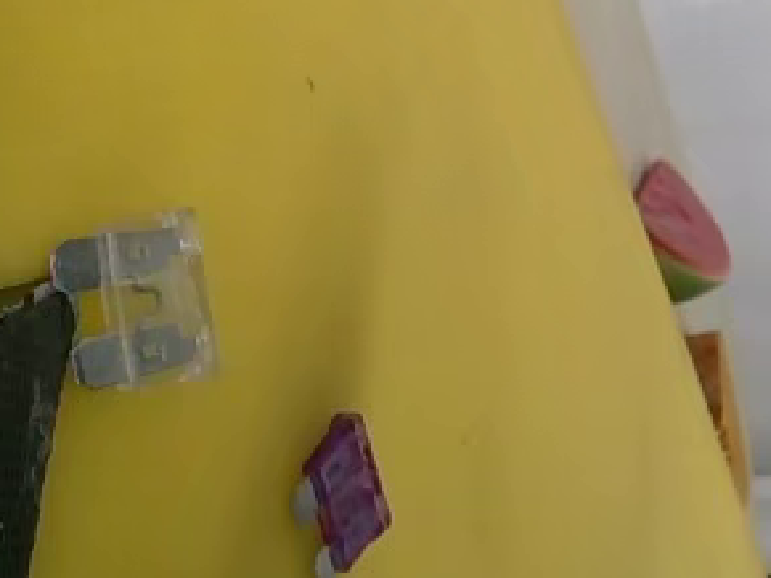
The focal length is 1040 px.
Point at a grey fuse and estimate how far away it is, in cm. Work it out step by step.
Location: (139, 303)
Endpoints: (121, 226), (145, 383)
Apparent span = √((145 − 121)² + (383 − 226)²) = 159 px
Actual span ≈ 1.6 cm
Distance from the camera = focal length × actual span / apparent span = 1040 × 1.6 / 159 = 10.5 cm
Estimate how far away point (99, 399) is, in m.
0.103
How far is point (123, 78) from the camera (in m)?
0.115
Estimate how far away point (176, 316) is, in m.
0.106
